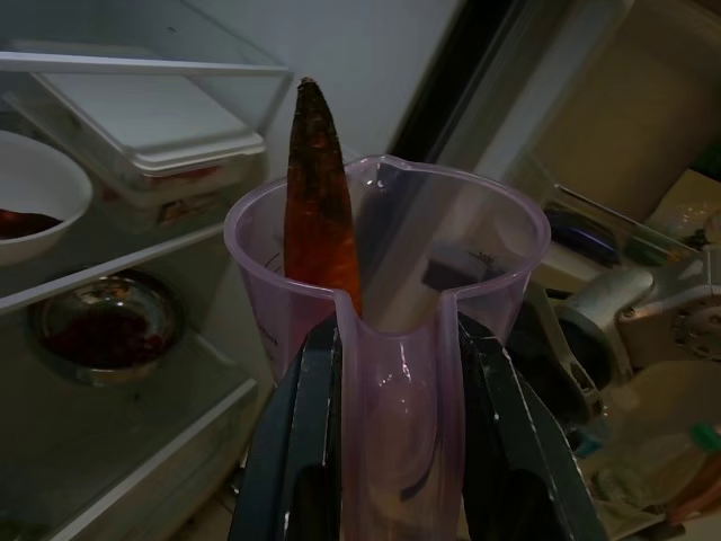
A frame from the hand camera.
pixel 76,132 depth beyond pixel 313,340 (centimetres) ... 33
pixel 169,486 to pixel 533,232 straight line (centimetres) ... 70
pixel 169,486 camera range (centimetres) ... 65
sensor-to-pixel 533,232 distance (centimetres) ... 13
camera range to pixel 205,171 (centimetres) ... 46
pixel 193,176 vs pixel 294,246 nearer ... pixel 294,246
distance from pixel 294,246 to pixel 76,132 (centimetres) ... 39
